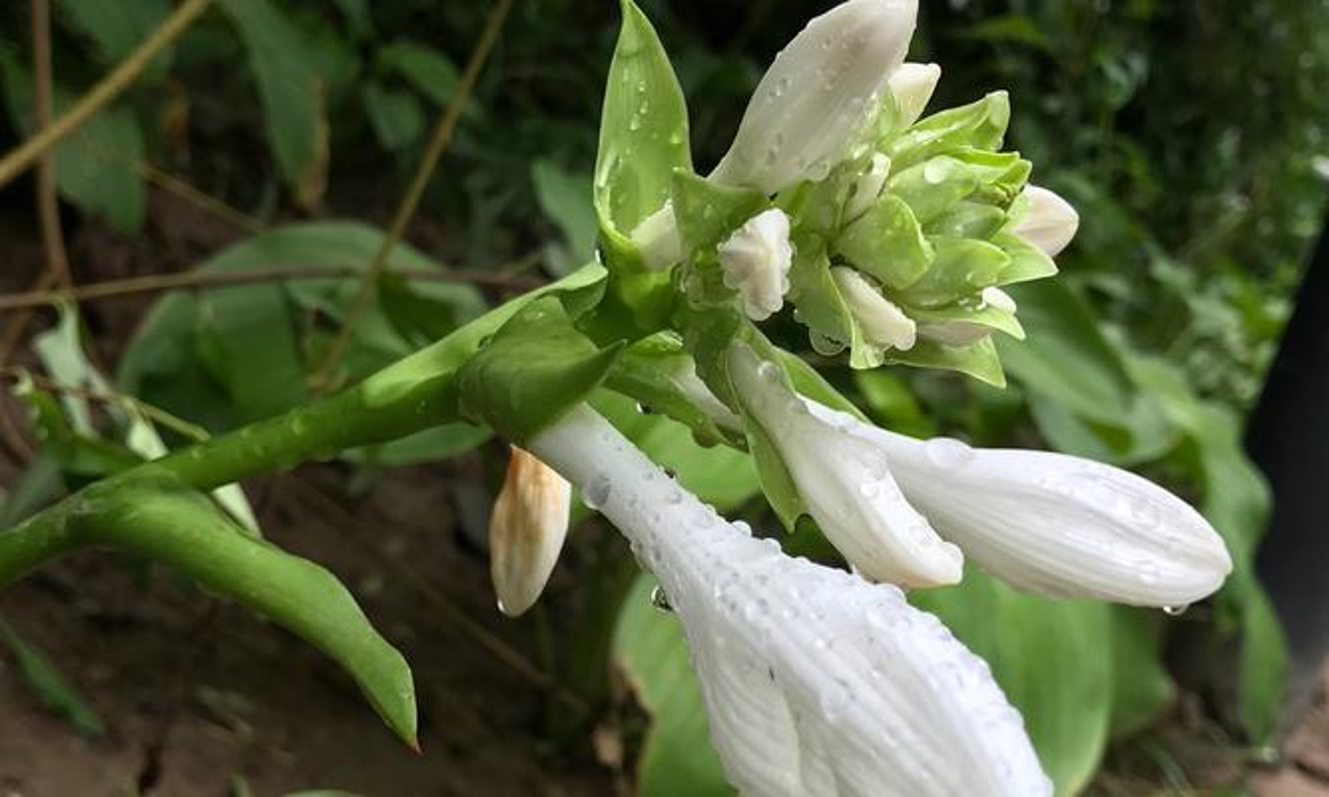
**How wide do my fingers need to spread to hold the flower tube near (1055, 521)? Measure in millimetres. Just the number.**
20

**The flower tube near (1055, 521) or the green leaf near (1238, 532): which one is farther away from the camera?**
green leaf

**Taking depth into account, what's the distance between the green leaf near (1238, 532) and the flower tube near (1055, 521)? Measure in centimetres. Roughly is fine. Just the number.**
33

